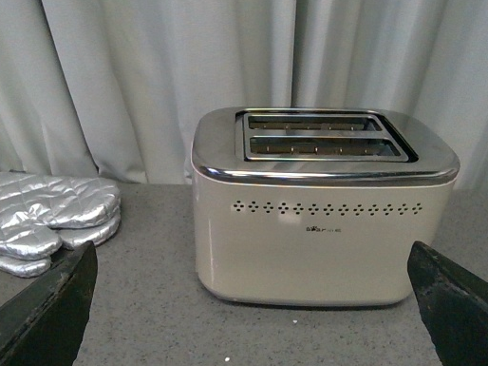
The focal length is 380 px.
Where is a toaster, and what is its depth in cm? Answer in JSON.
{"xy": [323, 220], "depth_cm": 34.2}
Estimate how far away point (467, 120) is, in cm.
56.7
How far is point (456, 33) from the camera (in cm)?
52.7
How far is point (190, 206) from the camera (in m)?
0.581
